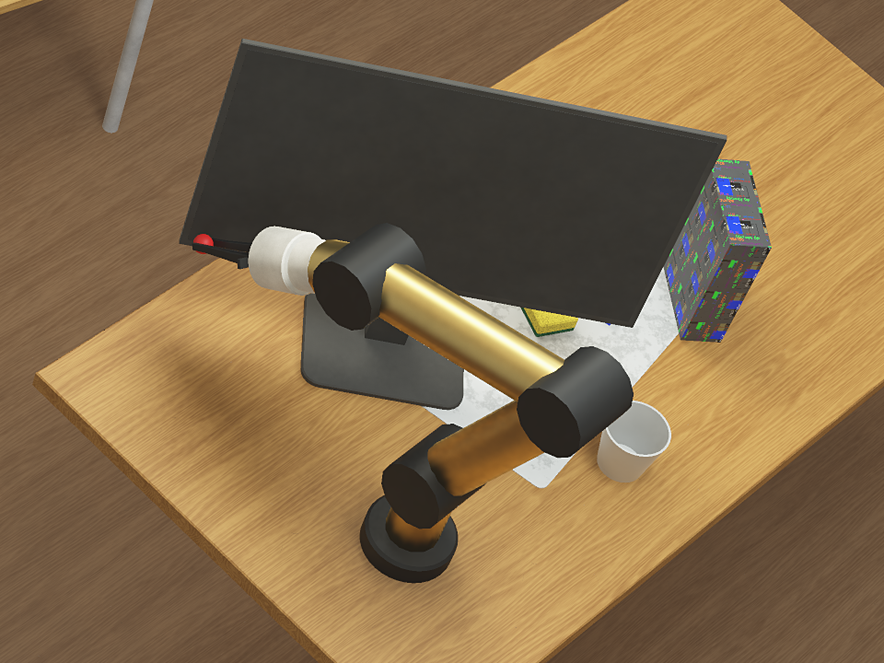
1. Give me the range from the camera to the surface at x=848, y=204. In cm, please. Round it.
449
2. i need the depth for the monitor near x=451, y=188
In cm, please. Round it.
383
3. Tell me if the box near x=717, y=253 is beyond 220 cm from the camera. Yes or no?
Yes
4. How much is the distance from the box near x=717, y=253 to the cup near x=633, y=443, in cm? Round it.
28
